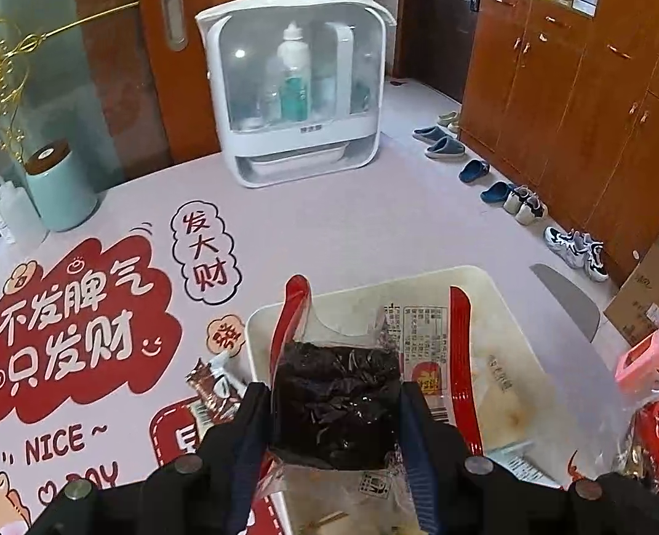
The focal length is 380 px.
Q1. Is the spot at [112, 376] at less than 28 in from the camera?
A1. Yep

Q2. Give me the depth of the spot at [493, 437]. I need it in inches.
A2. From where the picture was taken, the spot at [493, 437] is about 10.6 in away.

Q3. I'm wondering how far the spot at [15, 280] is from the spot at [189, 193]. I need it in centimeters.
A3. The Euclidean distance from the spot at [189, 193] to the spot at [15, 280] measures 34.7 cm.

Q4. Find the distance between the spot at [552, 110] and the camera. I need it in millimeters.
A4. The camera is separated from the spot at [552, 110] by 1501 mm.

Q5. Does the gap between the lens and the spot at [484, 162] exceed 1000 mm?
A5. Yep

